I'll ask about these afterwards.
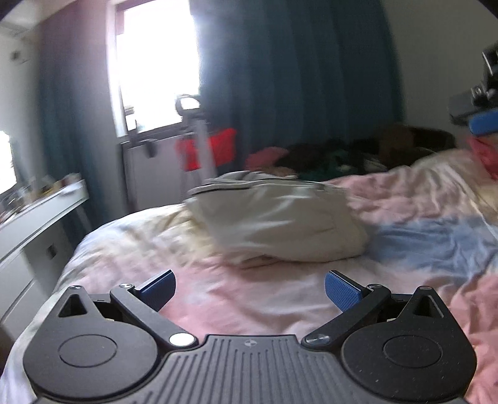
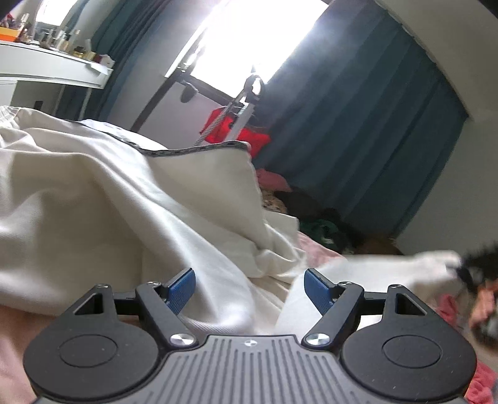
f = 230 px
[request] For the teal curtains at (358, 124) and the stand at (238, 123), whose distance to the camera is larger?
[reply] The teal curtains.
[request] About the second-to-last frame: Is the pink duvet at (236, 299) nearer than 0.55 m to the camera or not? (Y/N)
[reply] Y
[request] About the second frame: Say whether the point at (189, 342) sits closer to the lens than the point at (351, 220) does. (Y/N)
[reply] Y
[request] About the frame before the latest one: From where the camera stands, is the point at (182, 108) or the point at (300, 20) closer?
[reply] the point at (182, 108)
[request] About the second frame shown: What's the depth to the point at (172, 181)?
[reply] 0.39 m, roughly.
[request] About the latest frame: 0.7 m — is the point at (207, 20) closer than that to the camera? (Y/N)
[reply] N
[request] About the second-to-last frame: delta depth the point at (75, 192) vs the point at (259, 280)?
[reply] Roughly 0.99 m farther from the camera.
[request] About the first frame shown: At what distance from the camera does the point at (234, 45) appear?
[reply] The depth is 1.39 m.
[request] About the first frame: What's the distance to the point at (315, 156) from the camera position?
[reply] Estimated at 1.39 m.
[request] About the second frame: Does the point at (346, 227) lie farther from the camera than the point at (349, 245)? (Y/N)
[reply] Y
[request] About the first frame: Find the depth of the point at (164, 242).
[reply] The camera is 0.52 m from the point at (164, 242).
